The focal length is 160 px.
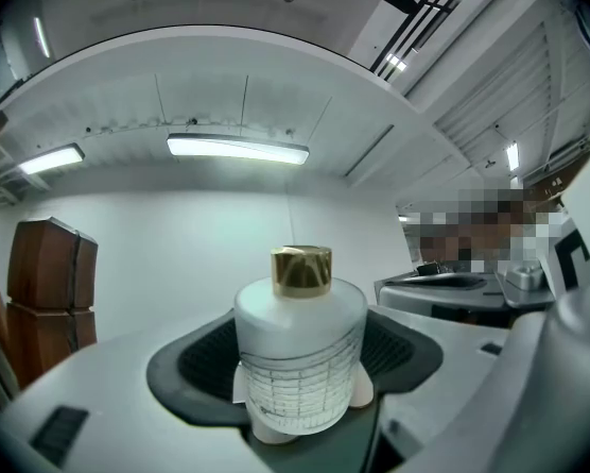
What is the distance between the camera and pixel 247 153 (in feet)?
4.210

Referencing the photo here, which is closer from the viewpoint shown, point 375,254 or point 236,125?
point 236,125

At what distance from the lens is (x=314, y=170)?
2205 millimetres

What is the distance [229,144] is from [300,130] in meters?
0.785

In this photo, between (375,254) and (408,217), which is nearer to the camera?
(375,254)

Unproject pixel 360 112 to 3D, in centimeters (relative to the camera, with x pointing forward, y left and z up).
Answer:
(129.8, -65.1, 125.5)

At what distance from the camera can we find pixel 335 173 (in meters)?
2.317

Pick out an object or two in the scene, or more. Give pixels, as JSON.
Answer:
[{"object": "bottle", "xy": [300, 350]}]

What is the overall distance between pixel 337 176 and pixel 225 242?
1.880 metres

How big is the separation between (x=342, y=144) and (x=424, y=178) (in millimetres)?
2143

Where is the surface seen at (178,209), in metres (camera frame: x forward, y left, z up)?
(1.461, 1.214, 0.273)

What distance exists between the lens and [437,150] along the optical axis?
177.2 centimetres

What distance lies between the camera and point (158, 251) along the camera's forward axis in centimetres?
128.6

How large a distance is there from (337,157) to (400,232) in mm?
1707

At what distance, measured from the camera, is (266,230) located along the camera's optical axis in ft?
5.638

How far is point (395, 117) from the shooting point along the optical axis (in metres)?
1.149

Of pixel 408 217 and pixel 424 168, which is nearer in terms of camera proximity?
pixel 424 168

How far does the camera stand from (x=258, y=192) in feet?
5.976
